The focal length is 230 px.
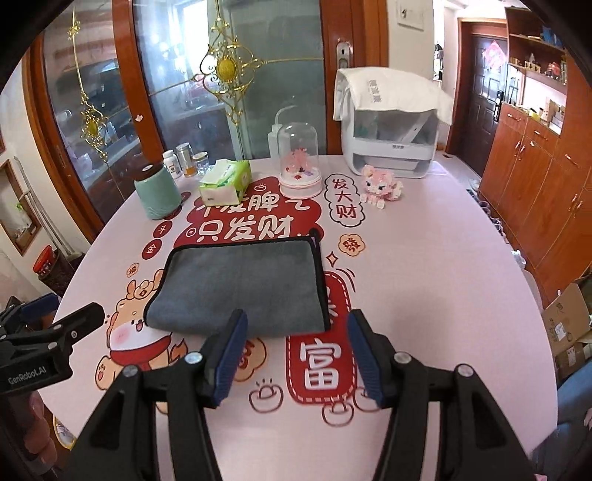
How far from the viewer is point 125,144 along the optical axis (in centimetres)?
125.3

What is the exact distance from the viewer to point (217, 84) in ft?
1.76

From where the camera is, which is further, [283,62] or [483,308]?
[283,62]

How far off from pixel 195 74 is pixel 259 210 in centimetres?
53.3

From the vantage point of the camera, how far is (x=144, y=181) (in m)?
0.45

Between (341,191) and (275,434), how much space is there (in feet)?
1.71

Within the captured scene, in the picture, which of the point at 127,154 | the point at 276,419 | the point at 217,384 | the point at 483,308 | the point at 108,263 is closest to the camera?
the point at 217,384

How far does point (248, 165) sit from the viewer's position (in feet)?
1.87

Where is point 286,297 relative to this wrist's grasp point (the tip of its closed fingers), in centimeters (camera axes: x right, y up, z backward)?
(-1.7, -2.8, -20.4)

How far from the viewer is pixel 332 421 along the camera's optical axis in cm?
22.1

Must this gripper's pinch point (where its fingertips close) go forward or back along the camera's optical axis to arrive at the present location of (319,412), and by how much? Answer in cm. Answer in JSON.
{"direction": "forward", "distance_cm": 10.2}

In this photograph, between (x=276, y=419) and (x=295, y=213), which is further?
(x=295, y=213)

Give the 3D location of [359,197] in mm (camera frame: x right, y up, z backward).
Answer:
(150, 135, -519)

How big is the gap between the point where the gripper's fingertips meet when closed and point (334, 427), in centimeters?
20.2

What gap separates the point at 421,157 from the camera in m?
0.51

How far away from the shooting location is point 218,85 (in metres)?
0.54

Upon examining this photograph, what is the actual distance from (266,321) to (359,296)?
14.9 cm

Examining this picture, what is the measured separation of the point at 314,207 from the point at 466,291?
0.36 metres

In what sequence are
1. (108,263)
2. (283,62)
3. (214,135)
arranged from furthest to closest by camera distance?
(214,135)
(283,62)
(108,263)

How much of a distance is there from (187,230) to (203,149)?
1.330 ft

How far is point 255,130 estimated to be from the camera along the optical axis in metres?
0.69

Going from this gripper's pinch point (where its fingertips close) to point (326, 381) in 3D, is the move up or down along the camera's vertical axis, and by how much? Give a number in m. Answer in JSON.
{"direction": "down", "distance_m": 0.129}

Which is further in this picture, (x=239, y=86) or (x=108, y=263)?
(x=239, y=86)

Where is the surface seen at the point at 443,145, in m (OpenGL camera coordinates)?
(2.096, 1.545, -2.470)

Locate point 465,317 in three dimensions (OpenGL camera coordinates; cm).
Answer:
(28.1, -10.6, -28.9)

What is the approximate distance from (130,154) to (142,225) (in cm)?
135.7

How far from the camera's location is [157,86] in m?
0.51
